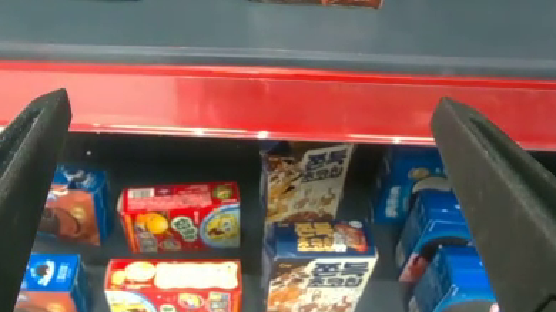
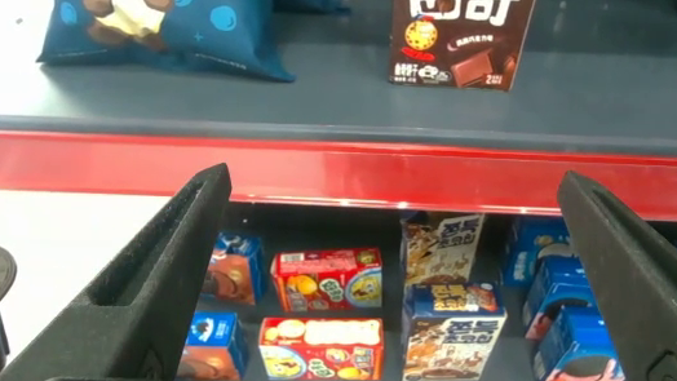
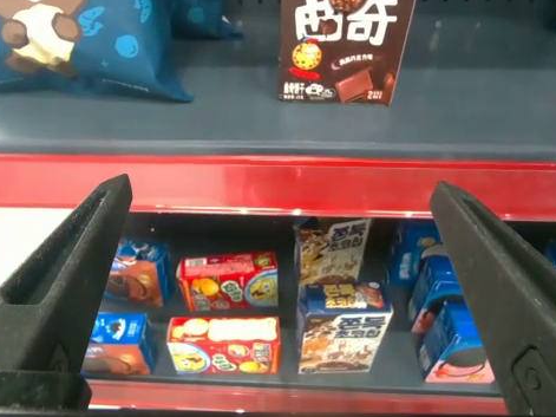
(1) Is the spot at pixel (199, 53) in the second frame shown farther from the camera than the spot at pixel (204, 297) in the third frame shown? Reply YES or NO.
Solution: NO
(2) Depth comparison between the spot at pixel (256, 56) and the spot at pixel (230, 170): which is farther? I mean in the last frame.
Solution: the spot at pixel (256, 56)
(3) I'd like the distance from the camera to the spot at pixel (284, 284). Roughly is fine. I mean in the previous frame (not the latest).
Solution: 61 centimetres
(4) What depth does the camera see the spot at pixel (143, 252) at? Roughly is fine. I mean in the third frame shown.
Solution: 62 centimetres
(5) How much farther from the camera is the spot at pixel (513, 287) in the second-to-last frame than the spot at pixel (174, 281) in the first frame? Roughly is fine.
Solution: 14 centimetres
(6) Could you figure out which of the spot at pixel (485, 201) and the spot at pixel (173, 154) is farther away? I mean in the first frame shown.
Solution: the spot at pixel (173, 154)
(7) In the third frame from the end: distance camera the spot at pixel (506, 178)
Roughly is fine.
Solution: 10 centimetres
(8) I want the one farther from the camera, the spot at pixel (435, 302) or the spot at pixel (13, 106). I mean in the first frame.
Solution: the spot at pixel (435, 302)
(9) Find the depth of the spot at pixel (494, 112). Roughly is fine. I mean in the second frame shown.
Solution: 29 centimetres
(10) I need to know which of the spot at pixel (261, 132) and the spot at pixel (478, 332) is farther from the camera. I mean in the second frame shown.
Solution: the spot at pixel (478, 332)
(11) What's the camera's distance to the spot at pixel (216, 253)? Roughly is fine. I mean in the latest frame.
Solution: 68 centimetres
